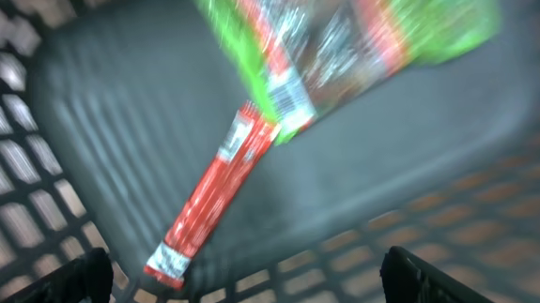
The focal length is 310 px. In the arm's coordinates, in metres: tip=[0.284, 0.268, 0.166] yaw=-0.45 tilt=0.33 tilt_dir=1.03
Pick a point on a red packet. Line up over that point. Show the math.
Red packet: at (253, 132)
Where the gripper would land: (242, 177)
Error right in the picture: about 0.008 m
Error up in the picture: about 0.034 m
Picture right, in the arm's axes = (cos(yaw), sin(yaw)) = (cos(-0.45), sin(-0.45)) = (0.900, -0.435)
Picture up, in the arm's axes = (-sin(yaw), cos(yaw)) = (0.435, 0.900)
Move = error right * picture right + error up * picture up = 0.008 * (0.900, -0.435) + 0.034 * (0.435, 0.900) = (0.022, 0.027) m
Target = tip + move = (0.284, 0.268) + (0.022, 0.027) = (0.306, 0.295) m
Distance to move = sqrt(0.022^2 + 0.027^2) = 0.035 m
Lined up to begin with (within 0.02 m)? 0.035 >= 0.02, so no
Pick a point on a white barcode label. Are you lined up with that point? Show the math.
White barcode label: at (167, 260)
Where the gripper would land: (242, 177)
Error right in the picture: about -0.057 m
Error up in the picture: about -0.065 m
Picture right, in the arm's axes = (cos(yaw), sin(yaw)) = (cos(-0.45), sin(-0.45)) = (0.900, -0.435)
Picture up, in the arm's axes = (-sin(yaw), cos(yaw)) = (0.435, 0.900)
Move = error right * picture right + error up * picture up = -0.057 * (0.900, -0.435) + (-0.065) * (0.435, 0.900) = (-0.080, -0.034) m
Target = tip + move = (0.284, 0.268) + (-0.080, -0.034) = (0.204, 0.234) m
Distance to move = sqrt((-0.080)^2 + (-0.034)^2) = 0.087 m
Lined up (within 0.02 m)? 0.087 >= 0.02, so no
